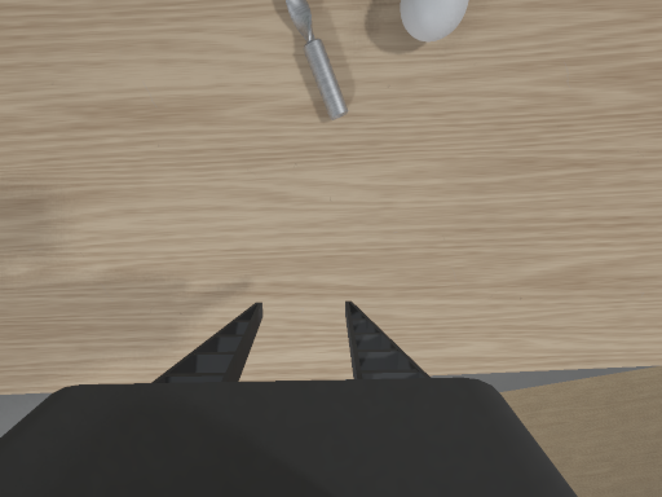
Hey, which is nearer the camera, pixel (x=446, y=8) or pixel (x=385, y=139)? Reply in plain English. Pixel (x=446, y=8), it seems.
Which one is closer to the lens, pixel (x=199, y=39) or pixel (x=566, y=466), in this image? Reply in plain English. That would be pixel (x=199, y=39).
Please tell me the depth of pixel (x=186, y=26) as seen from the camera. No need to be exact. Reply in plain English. It's roughly 18 centimetres from the lens.
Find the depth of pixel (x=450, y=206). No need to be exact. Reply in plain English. Around 22 centimetres.
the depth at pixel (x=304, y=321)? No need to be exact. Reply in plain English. Somewhere near 24 centimetres.
